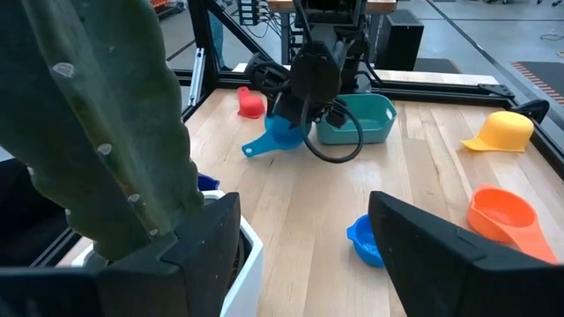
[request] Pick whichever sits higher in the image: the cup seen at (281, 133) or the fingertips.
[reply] the cup seen at (281, 133)
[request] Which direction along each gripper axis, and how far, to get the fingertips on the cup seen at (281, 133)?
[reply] 10 millimeters left / 87 millimeters down / 400 millimeters forward
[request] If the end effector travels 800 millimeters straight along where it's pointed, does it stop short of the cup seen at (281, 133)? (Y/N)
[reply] N
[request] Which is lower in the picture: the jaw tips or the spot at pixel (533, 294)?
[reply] the spot at pixel (533, 294)
